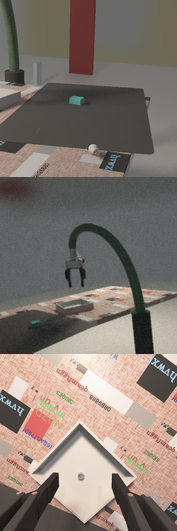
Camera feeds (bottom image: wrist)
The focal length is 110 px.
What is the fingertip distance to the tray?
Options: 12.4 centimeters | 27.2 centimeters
12.4 centimeters
